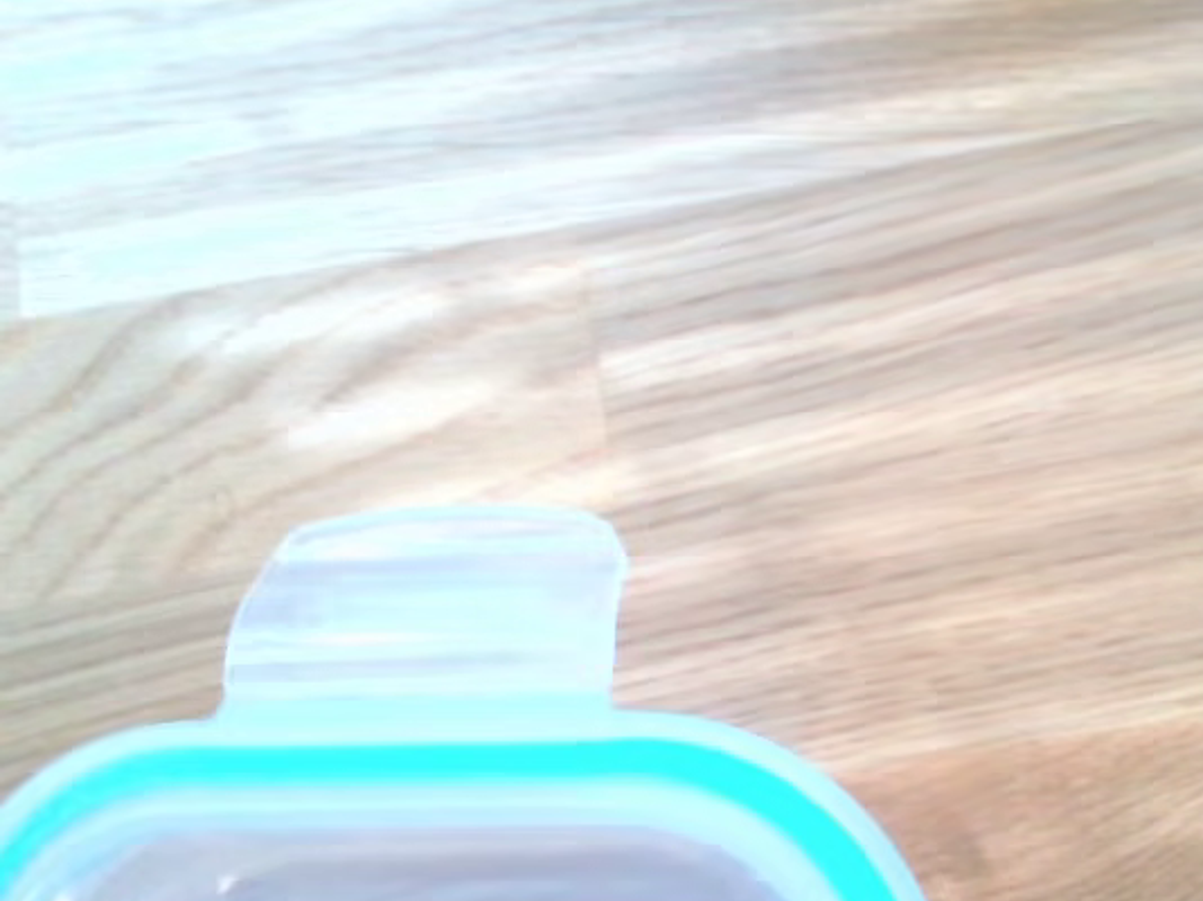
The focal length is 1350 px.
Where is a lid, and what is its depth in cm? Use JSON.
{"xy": [417, 852], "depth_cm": 22.4}
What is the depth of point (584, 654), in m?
0.232
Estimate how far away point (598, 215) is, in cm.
24.2
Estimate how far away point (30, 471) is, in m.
0.240
